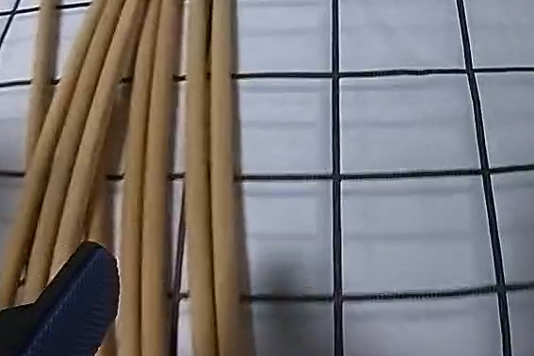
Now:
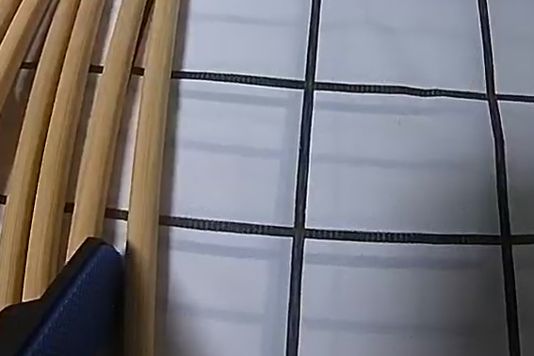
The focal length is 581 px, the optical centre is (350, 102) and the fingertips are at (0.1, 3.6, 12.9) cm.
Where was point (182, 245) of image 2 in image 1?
[253, 193]
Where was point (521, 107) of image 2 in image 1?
[493, 76]
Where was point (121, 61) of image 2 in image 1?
[194, 71]
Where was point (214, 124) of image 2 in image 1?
[268, 109]
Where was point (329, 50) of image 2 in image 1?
[347, 48]
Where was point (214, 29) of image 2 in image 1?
[259, 41]
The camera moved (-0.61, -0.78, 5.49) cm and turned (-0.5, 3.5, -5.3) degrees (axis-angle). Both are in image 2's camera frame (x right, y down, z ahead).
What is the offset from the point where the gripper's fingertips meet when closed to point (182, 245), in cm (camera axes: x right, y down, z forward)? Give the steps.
Match in image 1: (253, 193)
Lens distortion: too large to triangulate
Depth ~ 12.0 cm
Right of the camera ~ -3.7 cm
Down from the camera ~ 3.1 cm
Offset = (right, down, depth) - fingertips = (-3.7, 3.1, 12.0) - (0.1, 3.6, 12.9) = (-3.8, -0.5, -0.9) cm
Between the fingers? maybe
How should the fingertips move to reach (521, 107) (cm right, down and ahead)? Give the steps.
Match in image 1: (493, 76)
Lens distortion: small
With the camera's turn undone = (493, 76) rotated by (0.5, -3.5, 5.3) degrees = (458, 83)
Disparity in x = 458 - 521 = -63 px
Pixels from centre = 458 - 350 = 108 px
Depth = (focal length * move right - pixels from centre * move ahead) / disparity = (581 * (-0.61) - 108 * 5.49) / (-63) = (-354.41 - 592.92) / (-63) = -947.33 / (-63) = 15.0 cm
Right of the camera = (x - centre x) * depth / focal length = (521 - 350) * 15.0 / 581 = 4.4 cm
Down from the camera = (y - centre y) * depth / focal length = (107 - 102) * 15.0 / 581 = 0.1 cm
Offset = (right, down, depth) - fingertips = (4.4, 0.1, 15.0) - (0.1, 3.6, 12.9) = (4.3, -3.5, 2.1) cm
Between the fingers? no
